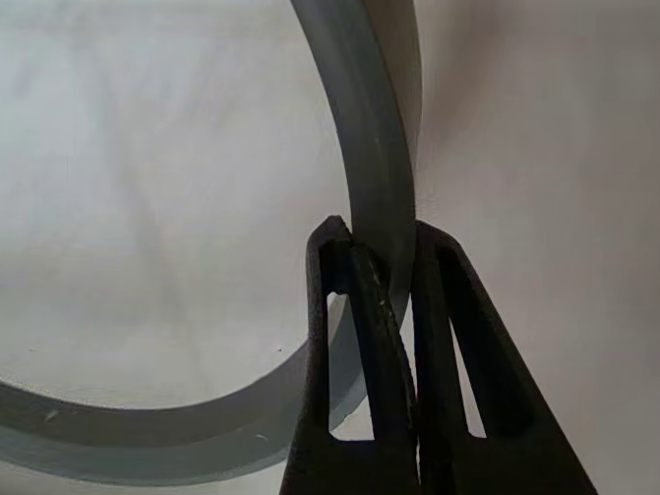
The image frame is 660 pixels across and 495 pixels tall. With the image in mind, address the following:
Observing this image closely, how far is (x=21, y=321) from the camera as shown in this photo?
0.885ft

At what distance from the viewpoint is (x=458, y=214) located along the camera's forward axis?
0.215m

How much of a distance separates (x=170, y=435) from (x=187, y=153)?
84 mm

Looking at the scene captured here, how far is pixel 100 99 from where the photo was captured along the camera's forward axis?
18.0cm

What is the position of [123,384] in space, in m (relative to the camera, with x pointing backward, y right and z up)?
(-0.313, -0.102, -0.068)

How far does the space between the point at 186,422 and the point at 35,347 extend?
14.2 cm

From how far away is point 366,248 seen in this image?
0.120m

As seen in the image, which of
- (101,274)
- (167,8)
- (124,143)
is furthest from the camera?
(101,274)

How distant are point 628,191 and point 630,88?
43 mm

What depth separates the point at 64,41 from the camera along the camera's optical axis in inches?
6.53

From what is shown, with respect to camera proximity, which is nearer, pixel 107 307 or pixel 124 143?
pixel 124 143

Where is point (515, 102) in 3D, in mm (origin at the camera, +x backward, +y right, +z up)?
(-179, 53, 41)

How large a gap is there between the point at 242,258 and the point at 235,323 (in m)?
0.045

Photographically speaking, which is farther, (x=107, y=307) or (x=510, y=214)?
(x=107, y=307)

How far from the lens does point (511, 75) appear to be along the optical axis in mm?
172

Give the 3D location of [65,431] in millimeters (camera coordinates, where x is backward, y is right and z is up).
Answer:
(-197, -82, -57)

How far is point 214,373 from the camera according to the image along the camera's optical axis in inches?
11.91

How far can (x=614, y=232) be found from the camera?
0.222m

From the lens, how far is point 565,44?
6.48 inches

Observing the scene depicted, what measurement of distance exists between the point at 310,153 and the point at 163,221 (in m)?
0.060

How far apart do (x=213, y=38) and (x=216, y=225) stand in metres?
0.073

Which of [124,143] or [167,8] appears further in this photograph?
[124,143]

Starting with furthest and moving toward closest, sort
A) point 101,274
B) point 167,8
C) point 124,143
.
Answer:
point 101,274
point 124,143
point 167,8
